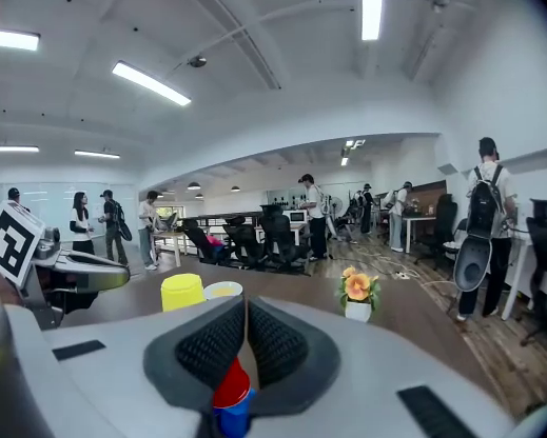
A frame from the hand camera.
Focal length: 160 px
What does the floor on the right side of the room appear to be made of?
Wood or wood-look planks
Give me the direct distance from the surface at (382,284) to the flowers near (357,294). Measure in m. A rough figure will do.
About 0.3 meters
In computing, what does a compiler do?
A compiler translates source code written in a programming language into another form, such as machine code, that a computer can run.
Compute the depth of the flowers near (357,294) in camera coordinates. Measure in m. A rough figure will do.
About 0.3 meters
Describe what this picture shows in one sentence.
A gripper reaches over a brown table holding colourful cups and a small pot of flowers, in a bright white office-like room where several people are standing.
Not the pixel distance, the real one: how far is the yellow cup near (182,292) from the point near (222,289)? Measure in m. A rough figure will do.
About 0.5 meters
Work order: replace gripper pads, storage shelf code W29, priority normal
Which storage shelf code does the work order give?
The storage shelf code is W29.
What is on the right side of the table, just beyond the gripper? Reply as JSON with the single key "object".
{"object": "orange flowers in a small white pot"}
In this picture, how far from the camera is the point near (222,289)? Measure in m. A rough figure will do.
About 0.6 meters
